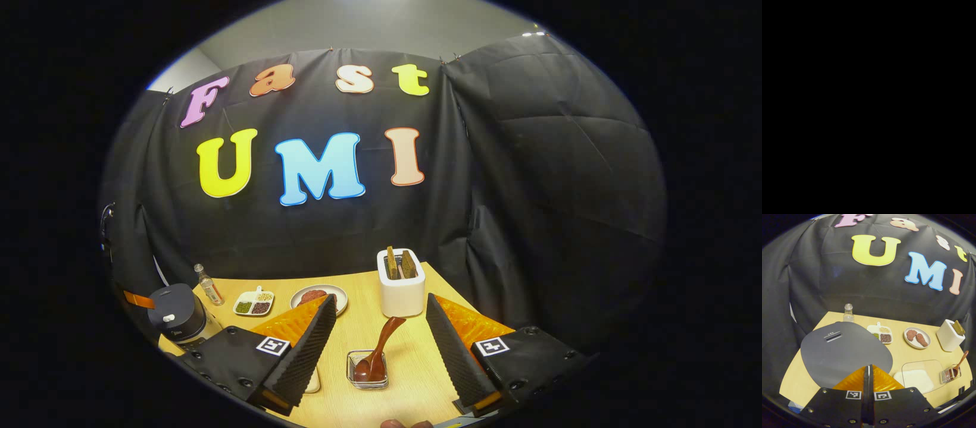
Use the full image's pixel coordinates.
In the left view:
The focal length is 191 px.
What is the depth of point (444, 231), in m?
0.905
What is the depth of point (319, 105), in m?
0.676
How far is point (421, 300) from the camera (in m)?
0.484
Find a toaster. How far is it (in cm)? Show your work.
Location: (401, 289)
Edges: (379, 284), (424, 280)
Size in the image = √((424 - 379)² + (284 - 280)²) = 45 px
Real size ≈ 11.7 cm
Distance from the camera = focal length · real size / size in the image = 191 · 11.7 / 45 = 49.7 cm
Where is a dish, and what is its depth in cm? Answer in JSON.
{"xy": [254, 303], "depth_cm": 52.1}
